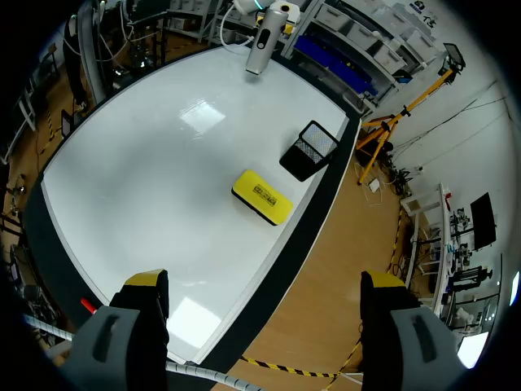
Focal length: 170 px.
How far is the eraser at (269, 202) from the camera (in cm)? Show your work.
Real size ~ 11.2 cm
Edge pixels: (238, 178), (288, 217)
Size in the image = sqrt((288 - 238)**2 + (217 - 178)**2) = 63 px
Depth = focal length * real size / size in the image = 170 * 11.2 / 63 = 30.2 cm
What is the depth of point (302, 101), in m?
0.487
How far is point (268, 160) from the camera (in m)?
0.362
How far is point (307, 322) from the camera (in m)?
1.021
